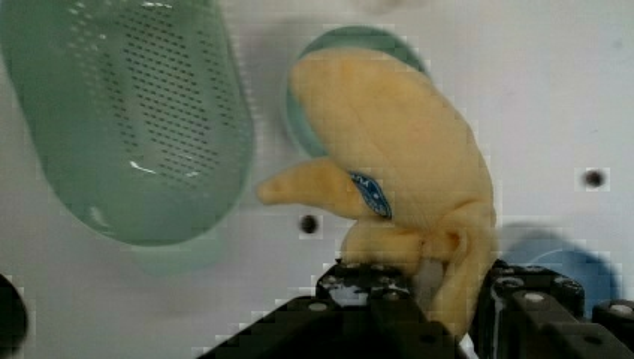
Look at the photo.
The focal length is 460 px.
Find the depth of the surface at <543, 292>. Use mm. Approximately 128 mm.
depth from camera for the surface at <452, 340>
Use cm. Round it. Around 9 cm.
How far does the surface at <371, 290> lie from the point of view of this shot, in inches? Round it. It's about 5 in away.
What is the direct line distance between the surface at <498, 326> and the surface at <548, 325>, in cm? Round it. Around 3 cm, point to point.
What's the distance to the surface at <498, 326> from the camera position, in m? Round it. 0.13 m.
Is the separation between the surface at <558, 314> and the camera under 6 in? Yes.
